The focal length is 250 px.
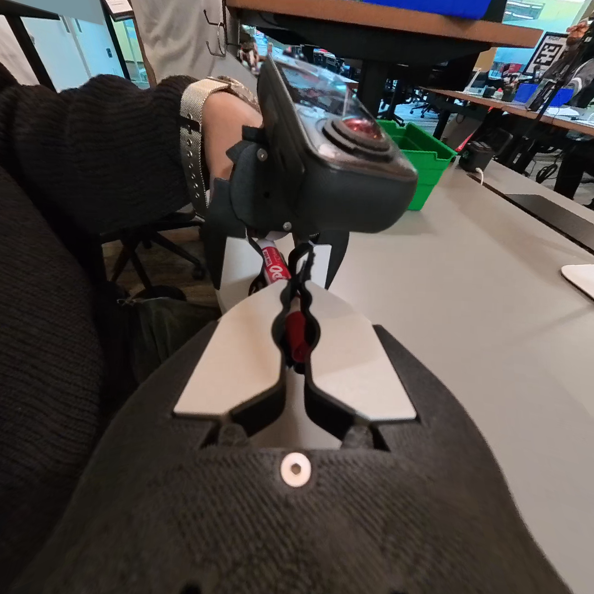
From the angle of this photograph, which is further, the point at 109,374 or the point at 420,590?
the point at 109,374

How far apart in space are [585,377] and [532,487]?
14.6 centimetres

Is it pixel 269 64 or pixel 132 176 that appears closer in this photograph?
pixel 269 64

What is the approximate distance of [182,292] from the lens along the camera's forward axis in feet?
4.023

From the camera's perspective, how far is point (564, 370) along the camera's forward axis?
9.80 inches

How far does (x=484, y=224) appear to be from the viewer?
0.459m

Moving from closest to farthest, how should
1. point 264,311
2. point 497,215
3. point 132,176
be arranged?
point 264,311
point 132,176
point 497,215

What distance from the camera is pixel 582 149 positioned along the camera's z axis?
1427 mm

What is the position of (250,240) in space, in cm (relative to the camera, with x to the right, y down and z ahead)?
(-3.1, -3.8, 16.7)

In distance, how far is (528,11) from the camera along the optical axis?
421.7 cm

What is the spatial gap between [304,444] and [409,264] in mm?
277

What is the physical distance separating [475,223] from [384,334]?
1.611 ft

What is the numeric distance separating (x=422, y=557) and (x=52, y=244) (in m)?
0.277

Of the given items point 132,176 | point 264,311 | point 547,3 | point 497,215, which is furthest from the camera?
point 547,3

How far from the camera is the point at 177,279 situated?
128.1 centimetres

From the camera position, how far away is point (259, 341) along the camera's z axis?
88 millimetres

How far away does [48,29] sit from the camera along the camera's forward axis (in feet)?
9.692

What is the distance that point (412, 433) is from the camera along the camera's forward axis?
0.202 ft

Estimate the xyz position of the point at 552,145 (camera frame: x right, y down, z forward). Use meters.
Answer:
(1.567, -0.930, 1.533)

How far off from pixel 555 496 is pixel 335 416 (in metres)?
0.227

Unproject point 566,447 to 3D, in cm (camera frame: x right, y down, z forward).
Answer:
(21.4, 11.9, 19.8)

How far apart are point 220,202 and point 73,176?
0.177m

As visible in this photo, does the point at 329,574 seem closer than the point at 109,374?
Yes
